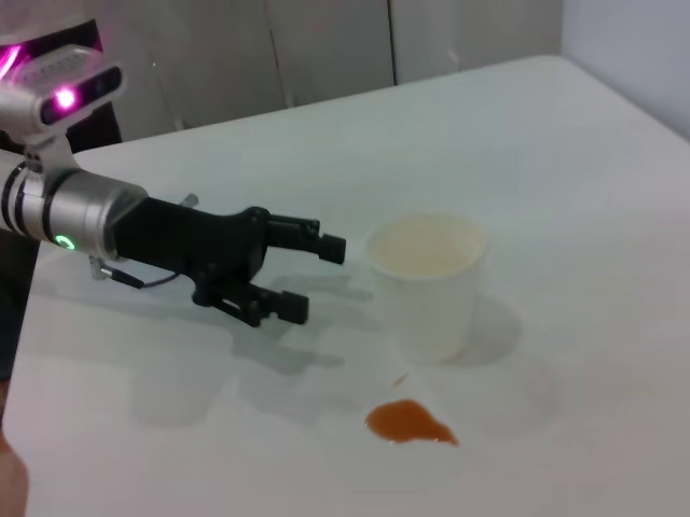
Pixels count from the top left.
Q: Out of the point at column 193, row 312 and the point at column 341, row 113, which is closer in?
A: Looks like the point at column 193, row 312.
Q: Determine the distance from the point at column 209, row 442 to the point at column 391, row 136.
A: Somewhere around 16 in.
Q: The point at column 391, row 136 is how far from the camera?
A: I'd estimate 28 in.
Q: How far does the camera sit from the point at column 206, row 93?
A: 62 in from the camera.
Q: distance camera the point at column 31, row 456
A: Looks like 17 in.
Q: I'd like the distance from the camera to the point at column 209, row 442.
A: About 16 in.
